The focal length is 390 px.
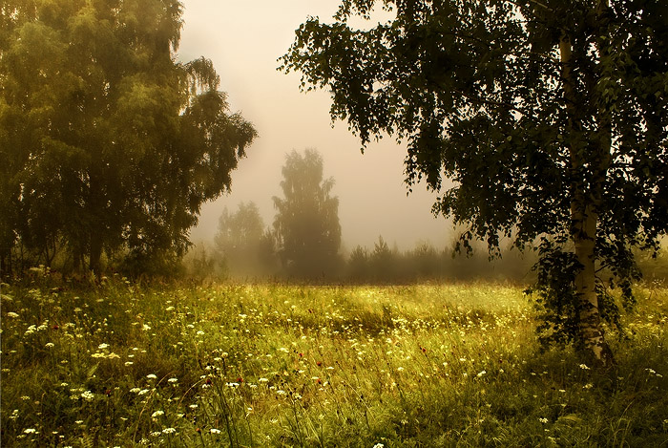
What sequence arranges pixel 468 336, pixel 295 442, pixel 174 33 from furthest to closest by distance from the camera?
pixel 174 33 → pixel 468 336 → pixel 295 442

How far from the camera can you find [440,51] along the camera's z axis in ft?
20.6

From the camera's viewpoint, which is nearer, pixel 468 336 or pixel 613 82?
pixel 613 82

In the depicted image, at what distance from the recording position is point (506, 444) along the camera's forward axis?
11.8 feet

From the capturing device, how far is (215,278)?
16203 mm

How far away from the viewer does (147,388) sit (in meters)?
5.36

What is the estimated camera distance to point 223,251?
43.8 meters

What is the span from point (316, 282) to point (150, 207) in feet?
25.2

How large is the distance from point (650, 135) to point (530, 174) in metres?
1.36

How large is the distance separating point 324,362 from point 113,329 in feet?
13.9

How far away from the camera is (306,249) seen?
4134 centimetres

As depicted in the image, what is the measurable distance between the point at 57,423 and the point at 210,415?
76.6 inches

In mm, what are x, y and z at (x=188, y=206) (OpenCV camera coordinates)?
(-6489, -766, 17188)

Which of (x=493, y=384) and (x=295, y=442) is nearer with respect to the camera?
(x=295, y=442)

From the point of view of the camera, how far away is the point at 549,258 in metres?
6.16

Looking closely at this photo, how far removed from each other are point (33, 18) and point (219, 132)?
746 centimetres

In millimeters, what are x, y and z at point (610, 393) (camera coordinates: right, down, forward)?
(3502, 2141, 4887)

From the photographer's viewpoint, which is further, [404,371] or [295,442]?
[404,371]

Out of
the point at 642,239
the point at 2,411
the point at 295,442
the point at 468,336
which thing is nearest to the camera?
the point at 295,442

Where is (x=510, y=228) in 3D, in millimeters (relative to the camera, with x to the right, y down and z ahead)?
(2817, 76, 6168)

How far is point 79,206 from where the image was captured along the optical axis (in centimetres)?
1352

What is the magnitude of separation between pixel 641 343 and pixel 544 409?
4457 mm

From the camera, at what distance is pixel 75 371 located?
17.4 ft
